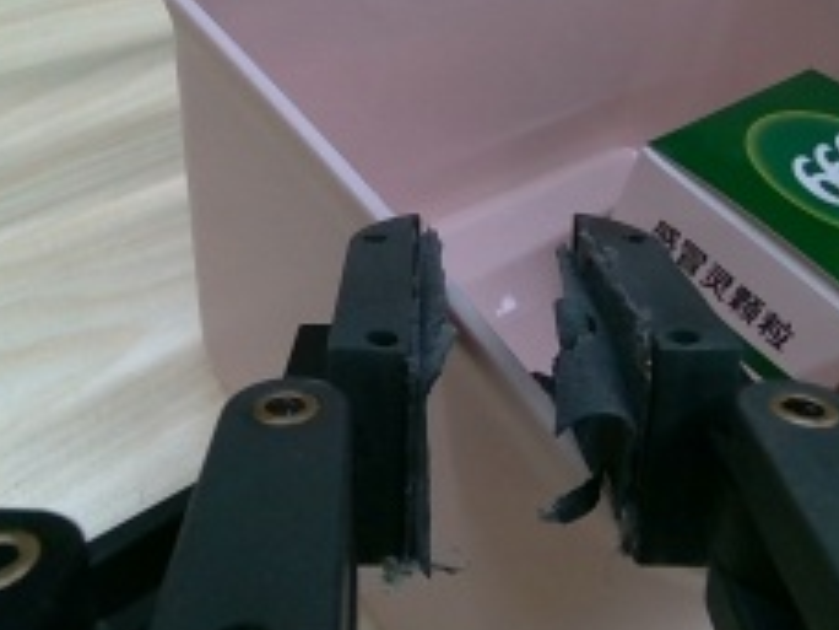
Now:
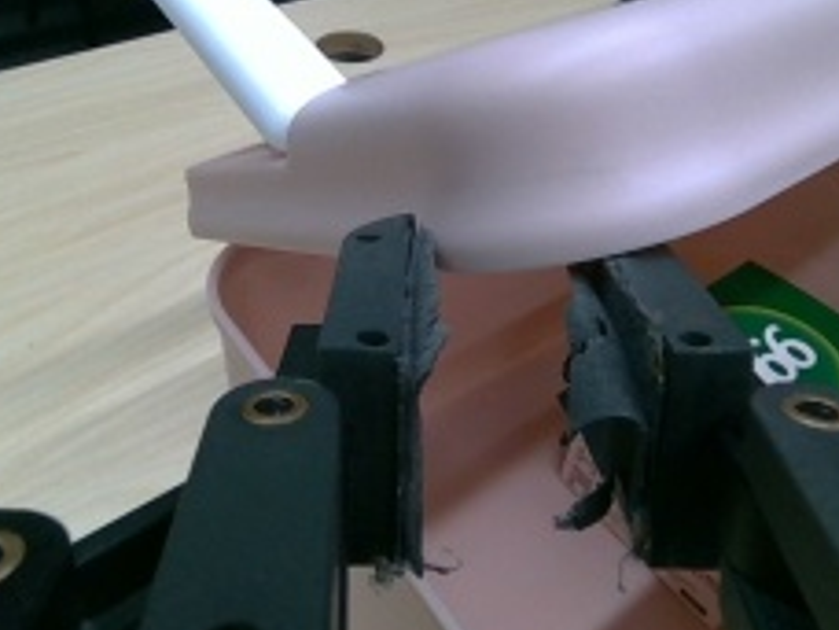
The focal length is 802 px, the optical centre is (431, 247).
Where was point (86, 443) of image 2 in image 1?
[4, 242]
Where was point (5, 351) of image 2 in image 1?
out of view
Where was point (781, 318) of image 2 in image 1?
out of view
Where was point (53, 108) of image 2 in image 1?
out of view
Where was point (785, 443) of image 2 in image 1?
on the gripper
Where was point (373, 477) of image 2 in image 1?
on the gripper
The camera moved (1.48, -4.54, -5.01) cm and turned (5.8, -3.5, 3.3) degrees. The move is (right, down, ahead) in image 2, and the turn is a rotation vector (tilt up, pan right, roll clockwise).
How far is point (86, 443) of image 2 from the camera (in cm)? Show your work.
In image 1: (4, 242)
Lens distortion: small
With the camera's turn undone = (4, 242) rotated by (-5.8, 3.5, -3.3) degrees = (65, 345)
Parallax in y = 345 − 443 = -98 px
Pixels from centre = 345 − 247 = 98 px
Depth = (focal length × move down − pixels from centre × move ahead) ÷ parallax = (802 × (-4.54) − 98 × (-5.01)) ÷ (-98) = (-3641.08 − (-490.98)) ÷ (-98) = -3150.1 ÷ (-98) = 32.1 cm
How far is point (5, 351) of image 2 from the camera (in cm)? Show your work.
In image 1: out of view, so can't triangulate
Depth ≈ 34.5 cm
